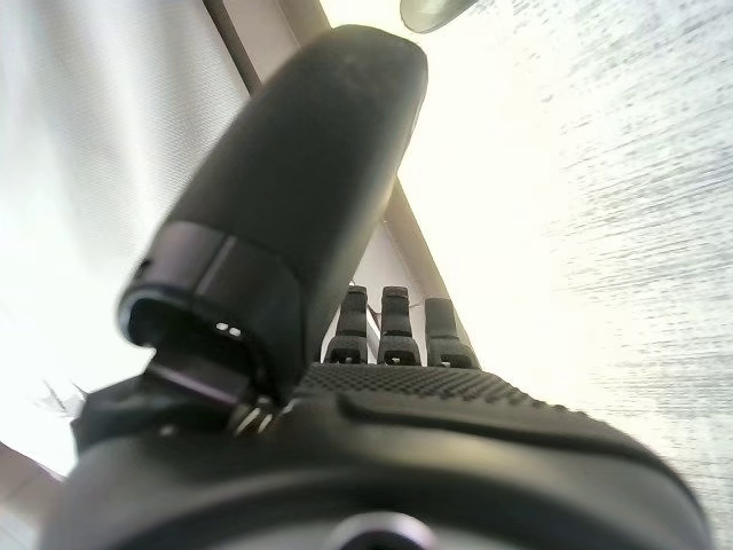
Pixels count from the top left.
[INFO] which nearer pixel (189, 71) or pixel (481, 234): Pixel (189, 71).
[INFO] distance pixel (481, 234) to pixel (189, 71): 19.3 inches.
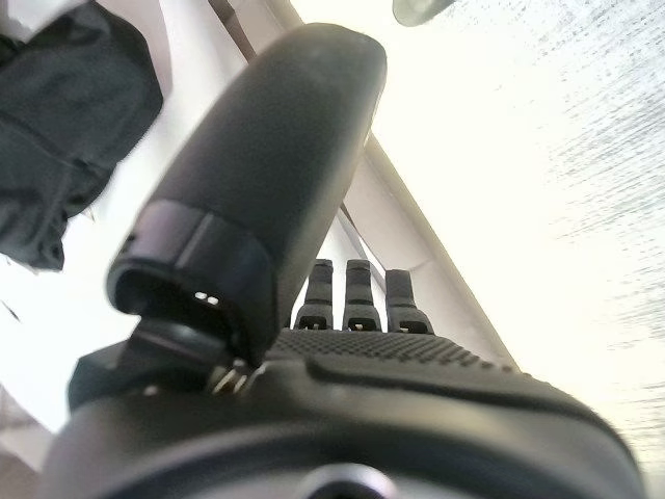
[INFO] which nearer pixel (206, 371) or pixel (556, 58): Pixel (206, 371).
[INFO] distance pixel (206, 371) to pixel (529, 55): 25.3 inches.
